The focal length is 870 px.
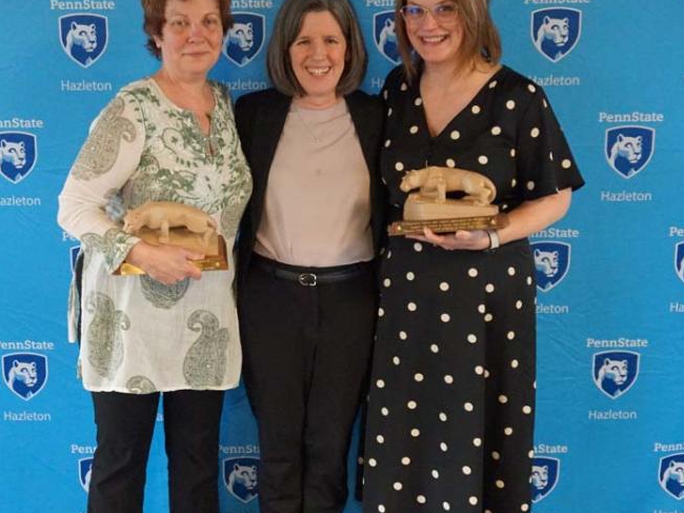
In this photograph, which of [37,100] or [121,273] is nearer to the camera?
[121,273]

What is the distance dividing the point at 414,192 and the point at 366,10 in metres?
0.66

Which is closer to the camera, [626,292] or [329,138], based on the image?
[329,138]

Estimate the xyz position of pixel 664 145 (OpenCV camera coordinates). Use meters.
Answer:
(0.91, -0.31, 2.49)

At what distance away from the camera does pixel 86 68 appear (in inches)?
95.4

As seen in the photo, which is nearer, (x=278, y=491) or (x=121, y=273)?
(x=121, y=273)

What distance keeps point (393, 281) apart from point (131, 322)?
65cm

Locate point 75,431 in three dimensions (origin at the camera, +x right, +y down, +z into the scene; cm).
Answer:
(-81, 53, 262)

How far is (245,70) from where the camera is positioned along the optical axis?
246 cm

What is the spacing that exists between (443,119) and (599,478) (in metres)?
1.27

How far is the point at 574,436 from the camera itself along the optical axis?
264 cm

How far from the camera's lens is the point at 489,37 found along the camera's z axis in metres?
2.09

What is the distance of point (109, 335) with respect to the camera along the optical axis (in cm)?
206

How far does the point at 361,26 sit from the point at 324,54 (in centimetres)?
40

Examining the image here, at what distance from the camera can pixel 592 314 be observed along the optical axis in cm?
257

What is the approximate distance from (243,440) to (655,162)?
146 centimetres

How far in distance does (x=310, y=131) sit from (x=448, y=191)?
0.38 meters

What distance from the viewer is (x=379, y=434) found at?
88.8 inches

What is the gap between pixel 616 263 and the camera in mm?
2550

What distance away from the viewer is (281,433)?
89.6 inches

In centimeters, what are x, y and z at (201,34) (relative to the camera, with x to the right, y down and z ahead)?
(-32, -50, 198)
